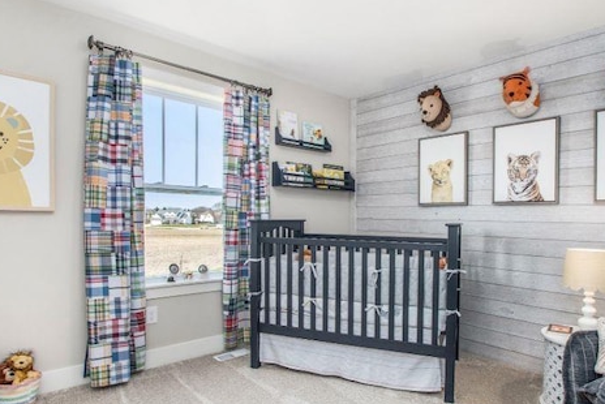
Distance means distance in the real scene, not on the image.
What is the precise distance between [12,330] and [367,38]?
275 centimetres

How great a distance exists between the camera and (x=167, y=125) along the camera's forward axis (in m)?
3.06

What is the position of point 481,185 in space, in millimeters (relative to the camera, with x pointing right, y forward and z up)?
(1388, 2988, 123)

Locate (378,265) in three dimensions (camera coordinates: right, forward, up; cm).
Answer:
(47, 238, -39)

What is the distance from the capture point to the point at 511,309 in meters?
2.76

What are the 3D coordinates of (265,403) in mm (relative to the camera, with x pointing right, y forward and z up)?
(-202, 2169, -1120)

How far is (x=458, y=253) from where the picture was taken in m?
2.20

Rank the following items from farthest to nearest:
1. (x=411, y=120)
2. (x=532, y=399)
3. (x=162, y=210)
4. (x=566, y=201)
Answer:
(x=411, y=120) → (x=162, y=210) → (x=566, y=201) → (x=532, y=399)

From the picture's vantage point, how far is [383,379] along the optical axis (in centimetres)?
234

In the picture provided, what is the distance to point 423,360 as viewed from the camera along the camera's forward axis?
2.23 metres

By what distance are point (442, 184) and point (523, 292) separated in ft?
3.42

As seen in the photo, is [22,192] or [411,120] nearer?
[22,192]

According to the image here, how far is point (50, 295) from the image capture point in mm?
2417

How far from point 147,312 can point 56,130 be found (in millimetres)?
1242

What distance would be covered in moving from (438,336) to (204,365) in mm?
1608

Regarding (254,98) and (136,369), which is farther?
(254,98)

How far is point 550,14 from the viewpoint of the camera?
7.63 ft

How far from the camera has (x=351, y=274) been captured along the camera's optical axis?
2.44 m

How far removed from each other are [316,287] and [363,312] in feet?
1.19

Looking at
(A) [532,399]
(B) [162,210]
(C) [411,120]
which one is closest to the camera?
(A) [532,399]

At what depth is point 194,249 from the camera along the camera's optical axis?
313 centimetres

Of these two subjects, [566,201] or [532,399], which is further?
[566,201]

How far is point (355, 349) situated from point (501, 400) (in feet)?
2.90
